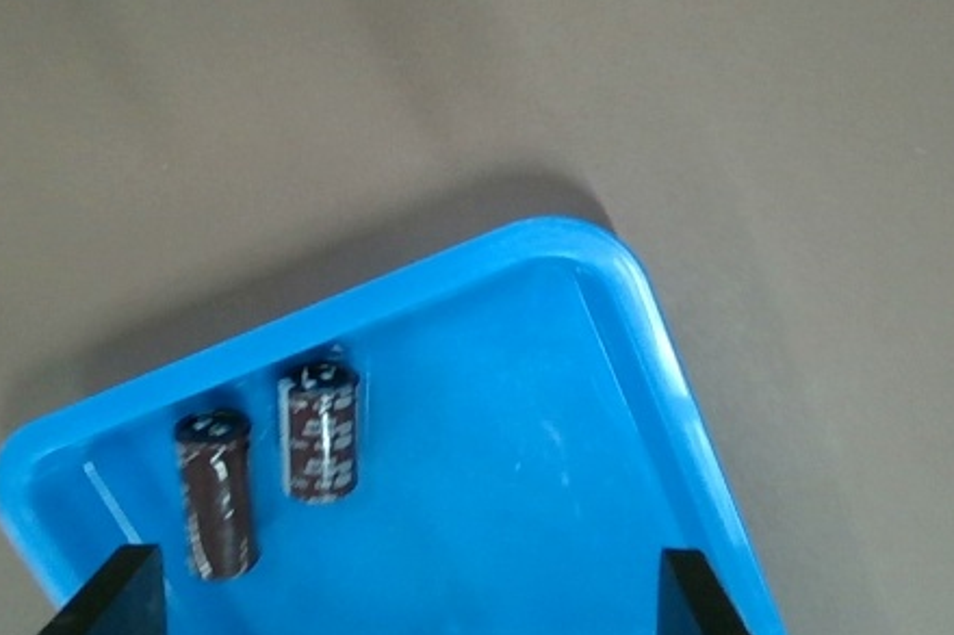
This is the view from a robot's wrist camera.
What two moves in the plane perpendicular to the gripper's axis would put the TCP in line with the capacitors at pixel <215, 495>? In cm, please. 8.4 cm left, 3.4 cm down
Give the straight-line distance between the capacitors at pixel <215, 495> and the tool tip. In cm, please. 17.6 cm
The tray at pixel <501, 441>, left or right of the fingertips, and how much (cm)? 2.5 cm right
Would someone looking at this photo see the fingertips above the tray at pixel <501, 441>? no
